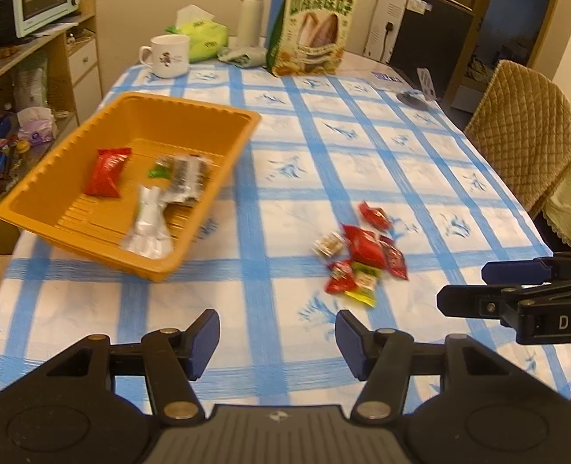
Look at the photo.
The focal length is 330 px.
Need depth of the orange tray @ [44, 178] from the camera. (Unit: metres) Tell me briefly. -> Somewhere near 0.284 m.
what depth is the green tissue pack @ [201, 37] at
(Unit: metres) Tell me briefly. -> Around 0.657 m.
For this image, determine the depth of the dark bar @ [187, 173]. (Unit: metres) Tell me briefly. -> It's roughly 0.367 m from the lens.
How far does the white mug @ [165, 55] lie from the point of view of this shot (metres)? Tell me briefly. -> 0.561 m, roughly.
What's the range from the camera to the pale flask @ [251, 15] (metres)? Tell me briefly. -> About 0.745 m from the camera.
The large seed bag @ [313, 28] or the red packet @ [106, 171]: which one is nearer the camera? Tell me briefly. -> Pretty sure it's the red packet.
